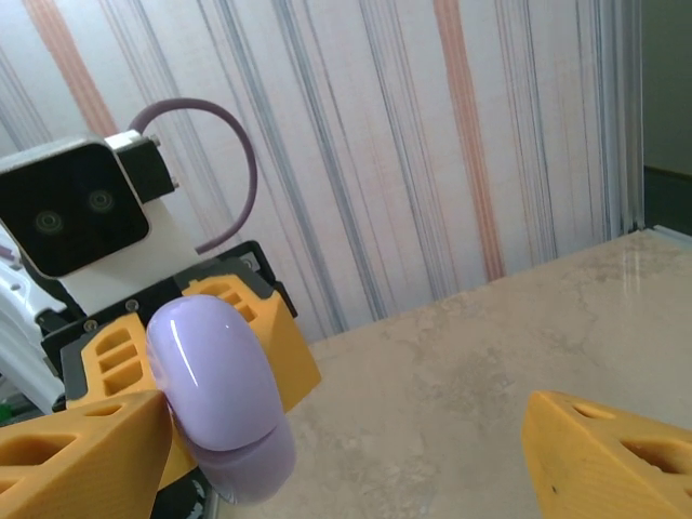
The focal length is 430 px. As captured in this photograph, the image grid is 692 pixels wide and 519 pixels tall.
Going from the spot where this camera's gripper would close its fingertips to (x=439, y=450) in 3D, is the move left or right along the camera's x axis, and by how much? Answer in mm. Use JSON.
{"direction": "right", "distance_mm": 101}

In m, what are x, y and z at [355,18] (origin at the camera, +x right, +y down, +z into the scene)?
(0.017, -0.339, 0.604)

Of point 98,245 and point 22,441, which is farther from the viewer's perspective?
point 98,245

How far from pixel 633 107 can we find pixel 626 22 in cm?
12.6

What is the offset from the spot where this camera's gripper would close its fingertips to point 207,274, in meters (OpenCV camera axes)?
(-0.054, -0.027, 0.073)

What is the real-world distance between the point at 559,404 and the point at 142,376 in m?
0.111

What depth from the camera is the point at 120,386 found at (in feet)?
0.404

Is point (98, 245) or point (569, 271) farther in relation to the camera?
point (569, 271)

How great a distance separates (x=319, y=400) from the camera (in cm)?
57.4

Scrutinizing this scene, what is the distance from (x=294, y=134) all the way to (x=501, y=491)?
527 millimetres

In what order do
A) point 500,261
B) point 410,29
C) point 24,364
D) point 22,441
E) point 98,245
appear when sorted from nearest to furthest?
point 22,441 → point 98,245 → point 24,364 → point 410,29 → point 500,261

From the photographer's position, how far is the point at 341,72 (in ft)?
2.056

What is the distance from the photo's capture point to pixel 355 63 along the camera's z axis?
62.5 cm

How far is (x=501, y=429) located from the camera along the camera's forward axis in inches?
17.58

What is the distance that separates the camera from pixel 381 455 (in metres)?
0.462

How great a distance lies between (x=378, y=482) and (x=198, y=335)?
0.407 m

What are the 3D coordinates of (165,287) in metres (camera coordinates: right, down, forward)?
(-0.073, 0.012, 0.174)

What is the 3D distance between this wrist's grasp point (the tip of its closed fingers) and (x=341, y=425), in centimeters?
46.1

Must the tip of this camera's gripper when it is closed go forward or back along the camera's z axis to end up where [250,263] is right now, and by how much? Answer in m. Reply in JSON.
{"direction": "forward", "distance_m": 0.105}

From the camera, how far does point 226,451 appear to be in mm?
87

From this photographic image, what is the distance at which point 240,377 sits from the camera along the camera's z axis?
0.089 meters

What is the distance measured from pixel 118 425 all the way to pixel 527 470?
423mm

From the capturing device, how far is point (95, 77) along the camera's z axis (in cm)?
58.9

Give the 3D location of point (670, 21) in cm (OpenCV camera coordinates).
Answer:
(175.6, -126.5, 227.4)

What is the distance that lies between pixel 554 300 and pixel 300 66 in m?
0.501

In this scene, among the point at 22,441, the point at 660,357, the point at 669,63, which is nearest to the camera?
the point at 22,441

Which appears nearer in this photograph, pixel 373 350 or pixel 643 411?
pixel 643 411
